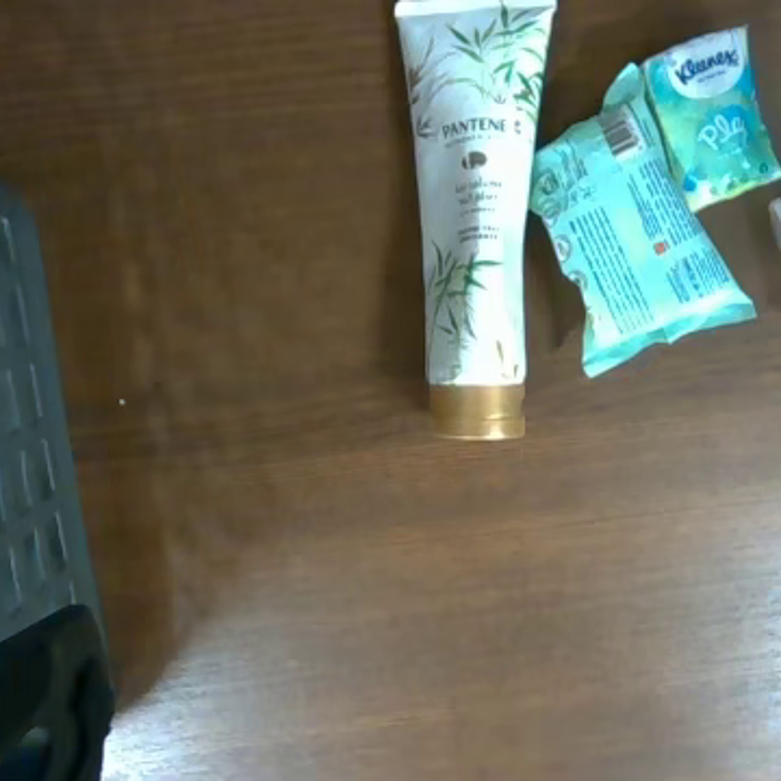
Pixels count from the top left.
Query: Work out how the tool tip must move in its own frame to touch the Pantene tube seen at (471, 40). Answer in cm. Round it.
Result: right: 1; up: 8; forward: 30
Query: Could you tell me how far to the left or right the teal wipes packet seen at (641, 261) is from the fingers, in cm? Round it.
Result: right: 9
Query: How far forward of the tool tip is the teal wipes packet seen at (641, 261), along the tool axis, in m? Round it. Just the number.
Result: 0.25
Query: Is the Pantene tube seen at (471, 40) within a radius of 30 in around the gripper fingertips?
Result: yes
